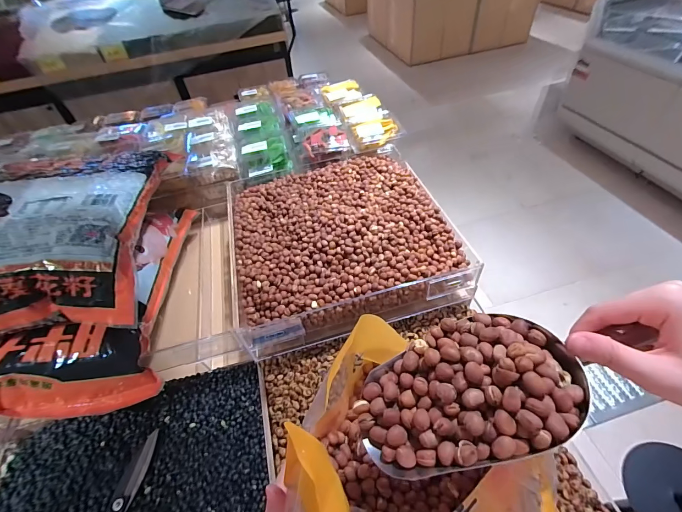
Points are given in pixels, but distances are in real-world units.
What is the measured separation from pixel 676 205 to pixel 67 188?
2.87 meters

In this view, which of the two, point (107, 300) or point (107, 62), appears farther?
point (107, 62)

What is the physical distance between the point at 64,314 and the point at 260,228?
32.7cm

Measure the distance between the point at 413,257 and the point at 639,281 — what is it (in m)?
1.84

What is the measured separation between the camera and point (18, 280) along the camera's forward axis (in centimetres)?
37.8

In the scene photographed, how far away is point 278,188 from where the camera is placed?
70.9 cm

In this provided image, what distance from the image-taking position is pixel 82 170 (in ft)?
1.81

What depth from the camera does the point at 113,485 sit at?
438mm

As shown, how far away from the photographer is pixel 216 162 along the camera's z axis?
73.0 cm

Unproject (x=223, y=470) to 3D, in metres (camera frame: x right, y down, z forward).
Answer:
(-0.159, 0.291, 0.442)

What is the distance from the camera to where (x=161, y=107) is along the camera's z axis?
1.20 m

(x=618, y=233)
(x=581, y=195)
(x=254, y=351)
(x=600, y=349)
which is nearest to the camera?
(x=600, y=349)

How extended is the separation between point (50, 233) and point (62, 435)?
0.33 metres

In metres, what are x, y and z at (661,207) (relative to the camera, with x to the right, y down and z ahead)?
(2.048, -0.308, 2.081)

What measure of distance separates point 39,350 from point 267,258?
32.6 centimetres

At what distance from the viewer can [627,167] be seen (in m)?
2.16

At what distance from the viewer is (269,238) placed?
611 millimetres

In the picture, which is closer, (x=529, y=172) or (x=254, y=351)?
(x=254, y=351)

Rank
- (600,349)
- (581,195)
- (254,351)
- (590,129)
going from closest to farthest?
(600,349), (254,351), (581,195), (590,129)

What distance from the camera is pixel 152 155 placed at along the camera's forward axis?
0.61m

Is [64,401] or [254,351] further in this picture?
[254,351]

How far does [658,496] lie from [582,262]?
179.8 centimetres

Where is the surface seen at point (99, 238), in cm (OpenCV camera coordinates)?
(-30.8, -2.2, 41.5)
